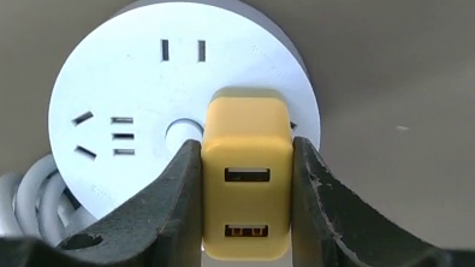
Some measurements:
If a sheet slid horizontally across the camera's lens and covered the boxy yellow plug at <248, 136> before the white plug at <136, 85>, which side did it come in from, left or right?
right
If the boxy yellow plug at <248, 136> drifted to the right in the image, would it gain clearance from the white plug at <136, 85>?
yes
